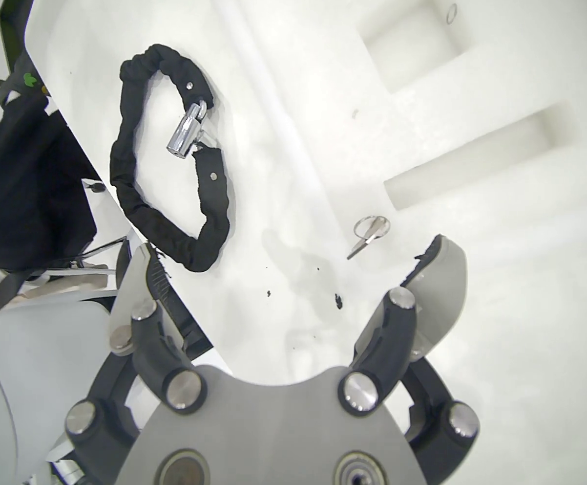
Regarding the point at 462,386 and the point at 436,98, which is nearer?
the point at 436,98

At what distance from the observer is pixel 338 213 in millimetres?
208

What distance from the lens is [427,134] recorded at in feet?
0.464

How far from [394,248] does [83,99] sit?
0.445 m

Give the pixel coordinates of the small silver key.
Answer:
[369, 235]

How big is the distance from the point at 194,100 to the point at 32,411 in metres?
0.395

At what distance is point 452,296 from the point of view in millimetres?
84

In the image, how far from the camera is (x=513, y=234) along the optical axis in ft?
0.445

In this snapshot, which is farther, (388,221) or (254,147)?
(254,147)

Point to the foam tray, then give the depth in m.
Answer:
(320, 77), 0.153 m

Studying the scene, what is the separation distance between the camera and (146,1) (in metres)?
0.222

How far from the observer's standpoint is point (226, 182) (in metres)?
0.234

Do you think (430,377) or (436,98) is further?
(436,98)

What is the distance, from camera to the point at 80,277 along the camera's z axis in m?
0.742

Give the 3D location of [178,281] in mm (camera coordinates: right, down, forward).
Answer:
(-155, 53, 305)

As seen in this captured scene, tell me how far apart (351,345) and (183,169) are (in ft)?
0.860

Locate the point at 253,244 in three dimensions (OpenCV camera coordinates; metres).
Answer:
(-0.046, 0.002, 0.249)

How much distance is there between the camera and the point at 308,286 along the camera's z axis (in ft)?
0.778

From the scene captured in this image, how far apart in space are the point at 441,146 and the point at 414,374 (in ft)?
0.420
